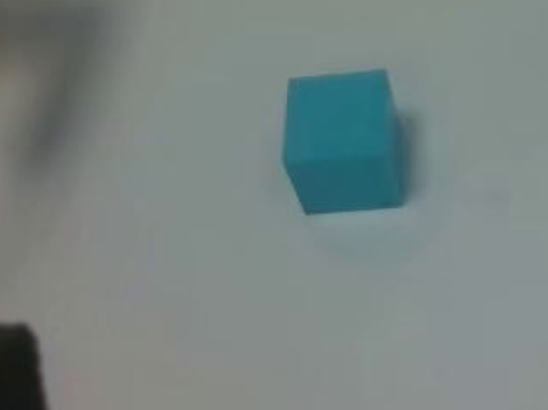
### Can the hand, opened 2 centimetres, get around the cyan-blue cube at (341, 141)?
no

### What's the range from the camera to the cyan-blue cube at (341, 141)?
The scene depth at the cyan-blue cube at (341, 141) is 39.1 centimetres.

